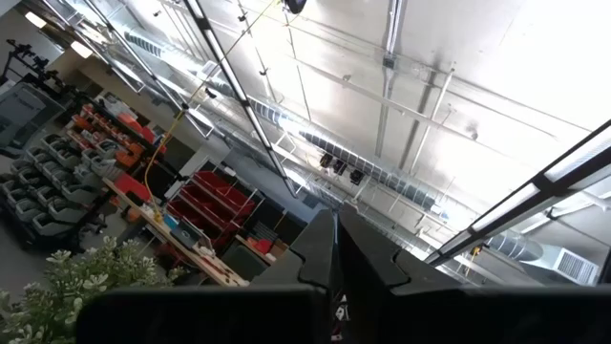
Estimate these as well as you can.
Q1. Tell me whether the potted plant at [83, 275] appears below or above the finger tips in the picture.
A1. Below

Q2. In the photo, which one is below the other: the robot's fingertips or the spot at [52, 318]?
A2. The spot at [52, 318]

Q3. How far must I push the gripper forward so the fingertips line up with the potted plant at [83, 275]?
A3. 5.9 in

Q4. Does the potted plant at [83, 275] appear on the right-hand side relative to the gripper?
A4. No

